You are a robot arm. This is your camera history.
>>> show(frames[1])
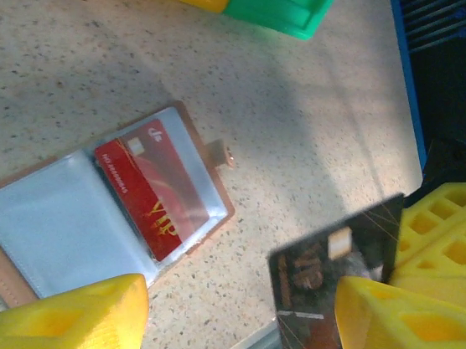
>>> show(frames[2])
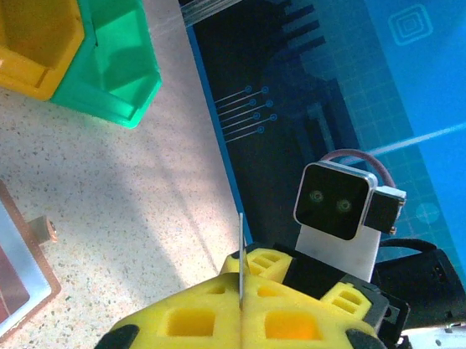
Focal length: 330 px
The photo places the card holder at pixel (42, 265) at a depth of 259 millimeters.
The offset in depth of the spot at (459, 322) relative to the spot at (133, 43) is -169 millimeters.
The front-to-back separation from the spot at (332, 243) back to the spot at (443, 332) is 125 millimeters.
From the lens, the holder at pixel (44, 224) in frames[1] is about 177 millimeters away.
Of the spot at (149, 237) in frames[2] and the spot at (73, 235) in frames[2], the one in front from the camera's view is the spot at (73, 235) in frames[2].
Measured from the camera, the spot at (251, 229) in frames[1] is 292 millimeters away.
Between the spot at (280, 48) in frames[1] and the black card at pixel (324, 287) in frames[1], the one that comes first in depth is the black card at pixel (324, 287) in frames[1].
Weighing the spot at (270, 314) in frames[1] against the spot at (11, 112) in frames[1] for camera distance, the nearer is the spot at (11, 112) in frames[1].
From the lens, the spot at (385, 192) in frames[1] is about 489 millimeters away.
